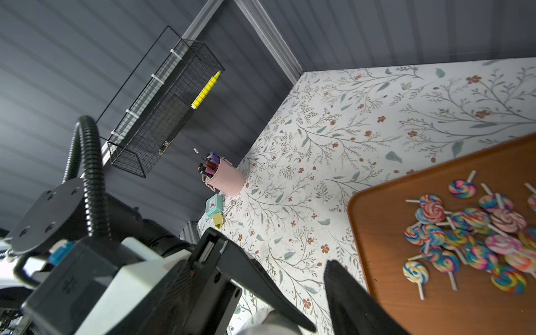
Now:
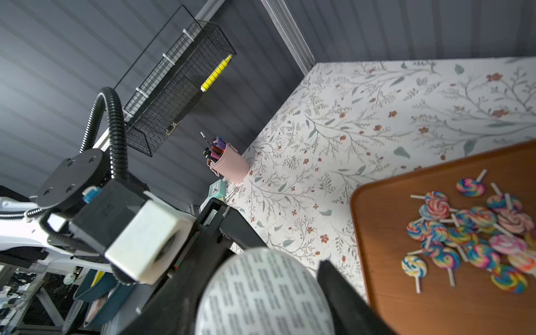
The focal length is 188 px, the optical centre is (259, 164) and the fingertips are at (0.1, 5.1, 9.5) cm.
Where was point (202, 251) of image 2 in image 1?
[198, 295]
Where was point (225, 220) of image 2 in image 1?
[222, 258]
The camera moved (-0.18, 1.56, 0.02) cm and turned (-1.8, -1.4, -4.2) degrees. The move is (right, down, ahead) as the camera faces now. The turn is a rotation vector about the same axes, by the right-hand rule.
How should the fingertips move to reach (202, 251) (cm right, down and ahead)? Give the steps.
In image 1: (198, 295)
Lens distortion: small, but non-square pixels can throw off triangulation
Depth ≈ 15.2 cm
Right of the camera ≈ -4.6 cm
Down from the camera ≈ 6.5 cm
From the fingertips = (right, down, depth) - fingertips = (-4.6, 6.5, 15.2) - (0.1, 5.1, 9.5) = (-4.7, 1.4, 5.7) cm
Is that point where the fingertips would close? no
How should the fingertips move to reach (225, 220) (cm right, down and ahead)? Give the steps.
In image 1: (222, 258)
Lens distortion: small, but non-square pixels can throw off triangulation
Depth ≈ 16.3 cm
Right of the camera ≈ -3.0 cm
Down from the camera ≈ 4.5 cm
From the fingertips = (right, down, depth) - fingertips = (-3.0, 4.5, 16.3) - (0.1, 5.1, 9.5) = (-3.1, -0.6, 6.8) cm
Is that point where the fingertips would close? no
